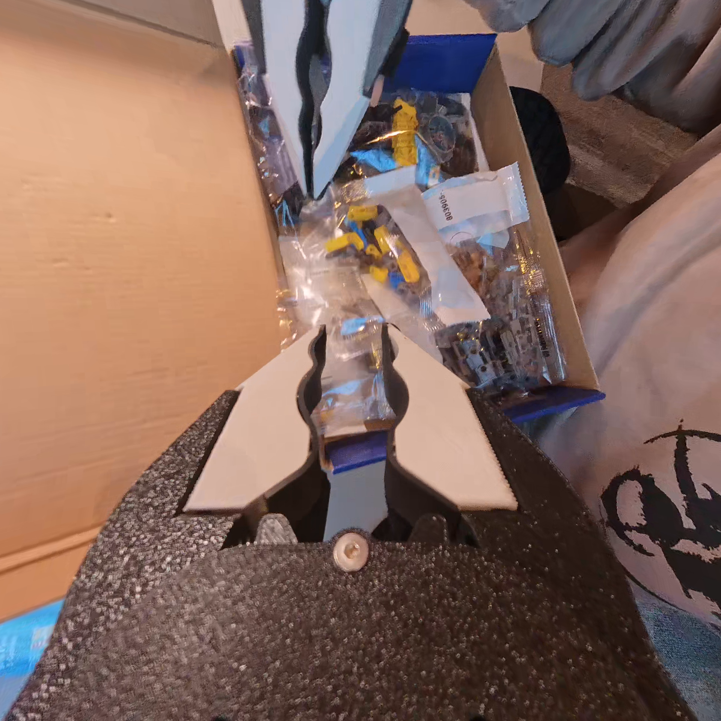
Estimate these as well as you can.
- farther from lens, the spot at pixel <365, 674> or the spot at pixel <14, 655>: spot at pixel <14, 655>
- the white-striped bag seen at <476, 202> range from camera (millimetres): 248
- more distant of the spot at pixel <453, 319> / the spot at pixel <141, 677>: spot at pixel <453, 319>
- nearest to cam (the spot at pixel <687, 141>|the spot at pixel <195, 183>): spot at pixel <195, 183>
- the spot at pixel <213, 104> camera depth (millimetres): 210
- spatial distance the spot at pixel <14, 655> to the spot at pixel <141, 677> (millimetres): 250
